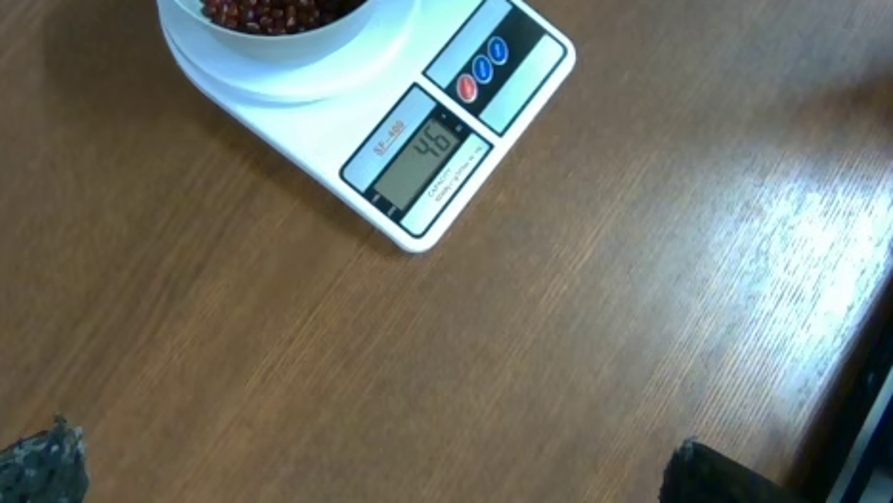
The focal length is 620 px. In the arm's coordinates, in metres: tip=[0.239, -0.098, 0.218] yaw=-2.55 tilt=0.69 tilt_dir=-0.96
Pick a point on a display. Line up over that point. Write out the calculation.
Display: at (402, 182)
Spot straight below the gripper: (386, 419)
Gap right in the picture ≈ 0.007 m
Gap up in the picture ≈ 0.122 m
Picture right, in the arm's axes = (cos(yaw), sin(yaw)) = (cos(-2.55), sin(-2.55)) = (-0.830, -0.558)
Picture up, in the arm's axes = (-sin(yaw), cos(yaw)) = (0.558, -0.830)
Move = gap right × picture right + gap up × picture up = 0.007 × (-0.830, -0.558) + 0.122 × (0.558, -0.830) = (0.062, -0.105) m
Target = tip + move = (0.239, -0.098) + (0.062, -0.105) = (0.301, -0.203) m
Length of the move = √(0.062² + (-0.105)²) = 0.122 m
Lined up before the move (within 0.02 m)? 0.122 ≥ 0.02, so no
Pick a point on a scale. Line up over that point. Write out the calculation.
Scale: at (396, 117)
Spot straight below the gripper: (386, 419)
Gap right in the picture ≈ 0.003 m
Gap up in the picture ≈ 0.157 m
Picture right, in the arm's axes = (cos(yaw), sin(yaw)) = (cos(-2.55), sin(-2.55)) = (-0.830, -0.558)
Picture up, in the arm's axes = (-sin(yaw), cos(yaw)) = (0.558, -0.830)
Move = gap right × picture right + gap up × picture up = 0.003 × (-0.830, -0.558) + 0.157 × (0.558, -0.830) = (0.085, -0.132) m
Target = tip + move = (0.239, -0.098) + (0.085, -0.132) = (0.324, -0.230) m
Length of the move = √(0.085² + (-0.132)²) = 0.157 m
Lined up before the move (within 0.02 m)? 0.157 ≥ 0.02, so no
